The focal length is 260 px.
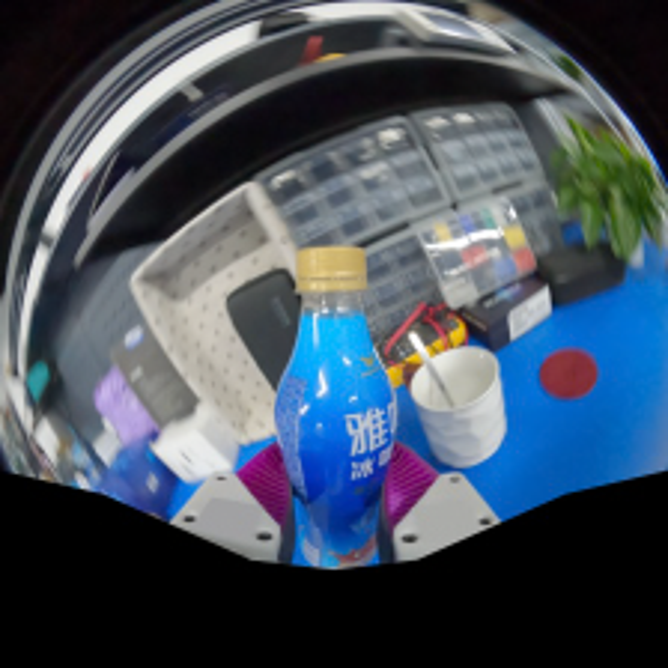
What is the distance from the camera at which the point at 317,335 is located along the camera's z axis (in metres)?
0.091

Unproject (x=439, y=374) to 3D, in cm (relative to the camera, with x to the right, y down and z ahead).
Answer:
(10.1, 4.1, 23.8)

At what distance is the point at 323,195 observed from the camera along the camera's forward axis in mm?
362

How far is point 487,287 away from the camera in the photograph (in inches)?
13.88

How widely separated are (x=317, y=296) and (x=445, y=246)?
0.331 meters

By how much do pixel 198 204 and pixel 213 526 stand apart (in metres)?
0.599

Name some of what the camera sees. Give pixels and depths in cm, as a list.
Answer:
- blue bottle (335, 418): 8.4 cm

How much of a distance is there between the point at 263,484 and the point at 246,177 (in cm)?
60.0

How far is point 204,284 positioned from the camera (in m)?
0.389

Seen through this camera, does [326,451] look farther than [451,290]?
No

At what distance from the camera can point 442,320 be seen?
1.254ft

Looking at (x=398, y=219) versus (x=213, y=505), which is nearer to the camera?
(x=213, y=505)

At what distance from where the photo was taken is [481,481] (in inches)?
7.21

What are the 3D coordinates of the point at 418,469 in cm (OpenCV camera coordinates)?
(3.6, 6.0, 9.8)

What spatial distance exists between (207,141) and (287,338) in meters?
0.295

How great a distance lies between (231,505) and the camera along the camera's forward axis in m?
0.070

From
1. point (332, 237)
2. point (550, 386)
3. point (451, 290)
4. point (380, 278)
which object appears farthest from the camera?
point (380, 278)

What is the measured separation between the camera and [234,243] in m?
0.367
